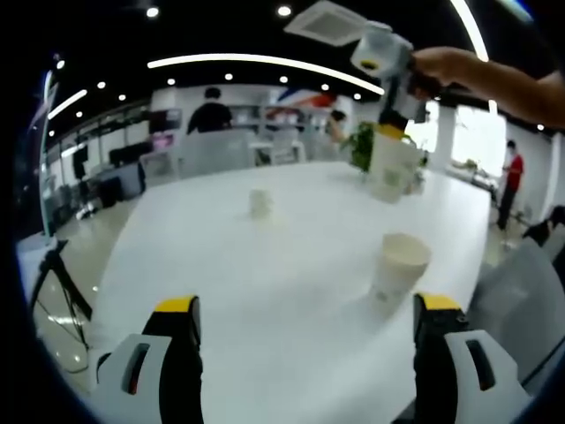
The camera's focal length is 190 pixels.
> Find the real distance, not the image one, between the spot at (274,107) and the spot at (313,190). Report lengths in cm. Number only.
515.0
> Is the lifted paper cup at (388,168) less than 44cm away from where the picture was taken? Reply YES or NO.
YES
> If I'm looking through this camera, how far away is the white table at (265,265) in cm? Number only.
33.3
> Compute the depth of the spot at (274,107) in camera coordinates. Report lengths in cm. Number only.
477.6
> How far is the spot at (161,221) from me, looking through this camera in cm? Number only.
46.4
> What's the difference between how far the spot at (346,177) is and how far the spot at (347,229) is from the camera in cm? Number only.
49.6
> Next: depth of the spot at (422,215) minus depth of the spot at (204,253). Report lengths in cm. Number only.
21.6
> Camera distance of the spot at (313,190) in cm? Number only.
74.0
